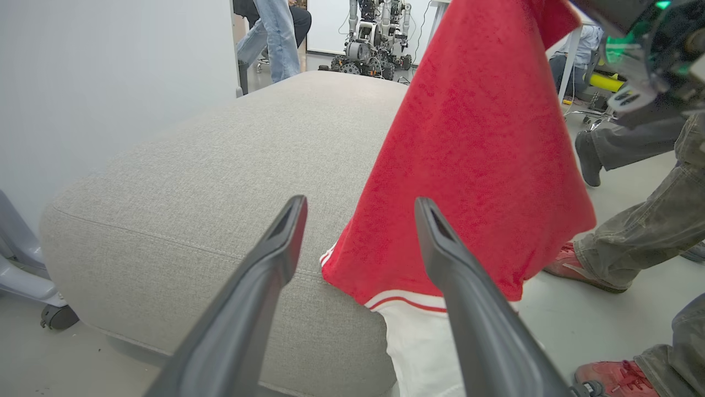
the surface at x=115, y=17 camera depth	67 cm
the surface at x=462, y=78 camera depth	15 cm
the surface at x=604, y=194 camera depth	124 cm
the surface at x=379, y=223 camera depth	20 cm
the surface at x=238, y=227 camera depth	32 cm
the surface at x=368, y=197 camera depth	19 cm
